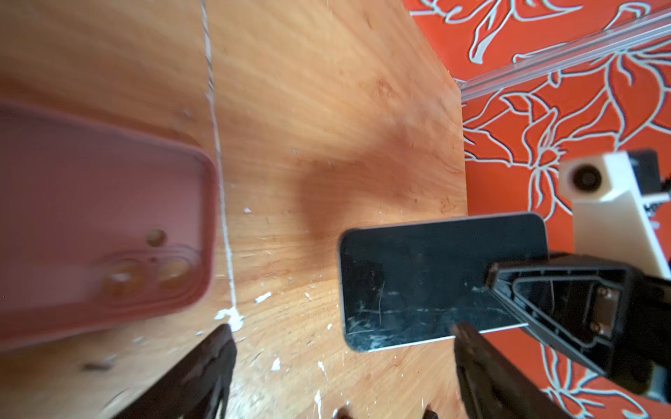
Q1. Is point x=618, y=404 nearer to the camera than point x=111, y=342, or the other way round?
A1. Point x=111, y=342

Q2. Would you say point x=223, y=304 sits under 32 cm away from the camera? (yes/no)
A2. Yes

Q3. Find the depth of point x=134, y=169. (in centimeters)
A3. Approx. 10.7 cm

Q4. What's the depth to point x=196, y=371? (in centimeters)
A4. Approx. 6.9 cm

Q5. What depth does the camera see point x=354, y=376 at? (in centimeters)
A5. Approx. 21.0 cm

